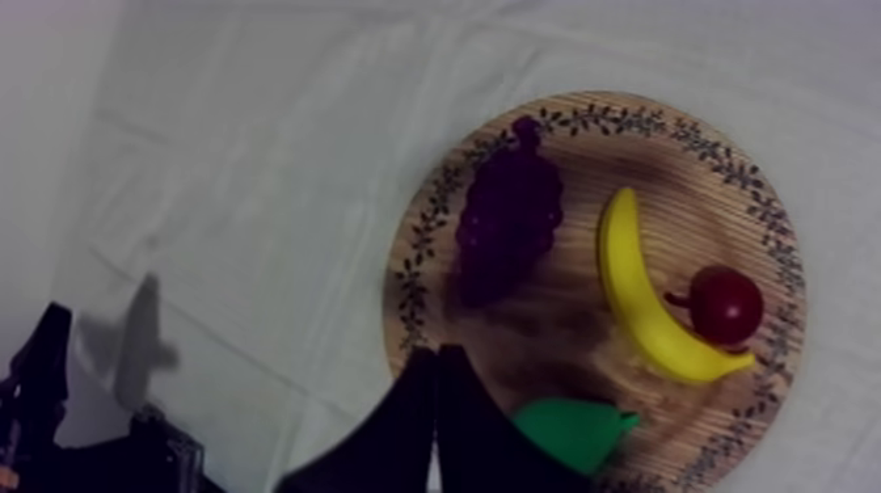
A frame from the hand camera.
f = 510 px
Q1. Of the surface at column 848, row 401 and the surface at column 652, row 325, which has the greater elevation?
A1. surface at column 652, row 325

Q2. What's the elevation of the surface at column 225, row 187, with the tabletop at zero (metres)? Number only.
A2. 0.000

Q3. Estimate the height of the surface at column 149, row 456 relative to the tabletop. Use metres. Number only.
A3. 0.054

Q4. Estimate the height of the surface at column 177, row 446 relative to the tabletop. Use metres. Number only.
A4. 0.024

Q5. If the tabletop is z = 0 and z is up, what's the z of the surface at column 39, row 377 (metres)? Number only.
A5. 0.181

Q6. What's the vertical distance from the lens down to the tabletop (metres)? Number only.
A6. 0.364

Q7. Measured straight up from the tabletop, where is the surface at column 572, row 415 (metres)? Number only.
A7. 0.044

